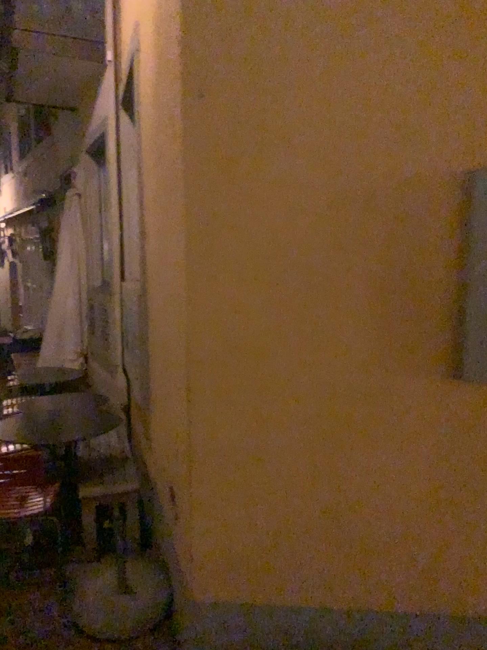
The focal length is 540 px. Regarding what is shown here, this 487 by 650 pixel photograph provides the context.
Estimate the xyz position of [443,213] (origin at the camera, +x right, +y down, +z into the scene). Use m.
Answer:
(0.68, -0.35, 1.82)

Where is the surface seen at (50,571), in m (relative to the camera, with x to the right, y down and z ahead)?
(-1.07, 1.41, 3.00)

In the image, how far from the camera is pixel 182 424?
2068 mm

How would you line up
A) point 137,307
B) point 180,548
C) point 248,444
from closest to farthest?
point 248,444
point 180,548
point 137,307

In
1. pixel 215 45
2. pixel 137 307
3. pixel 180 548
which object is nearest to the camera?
pixel 215 45

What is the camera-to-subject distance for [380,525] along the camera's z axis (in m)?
1.98

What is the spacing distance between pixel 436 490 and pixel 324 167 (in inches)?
47.8

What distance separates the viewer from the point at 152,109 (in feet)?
9.44

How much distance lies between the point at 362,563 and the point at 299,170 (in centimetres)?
145

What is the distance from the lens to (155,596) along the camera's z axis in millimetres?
2494

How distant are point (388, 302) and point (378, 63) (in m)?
0.79

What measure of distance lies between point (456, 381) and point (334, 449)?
1.62ft

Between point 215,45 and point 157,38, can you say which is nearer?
point 215,45

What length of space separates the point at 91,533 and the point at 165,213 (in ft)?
6.26

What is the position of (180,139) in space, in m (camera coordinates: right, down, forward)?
(-0.22, -0.62, 1.88)

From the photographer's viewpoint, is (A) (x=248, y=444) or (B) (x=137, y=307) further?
(B) (x=137, y=307)

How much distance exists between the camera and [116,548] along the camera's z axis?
10.1 feet

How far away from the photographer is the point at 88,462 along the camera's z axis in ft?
11.7

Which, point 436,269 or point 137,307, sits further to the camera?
point 137,307

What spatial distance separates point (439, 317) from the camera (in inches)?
73.2

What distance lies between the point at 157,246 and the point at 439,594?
2076 mm

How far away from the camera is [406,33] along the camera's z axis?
5.74 feet

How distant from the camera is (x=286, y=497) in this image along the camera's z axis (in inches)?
78.5
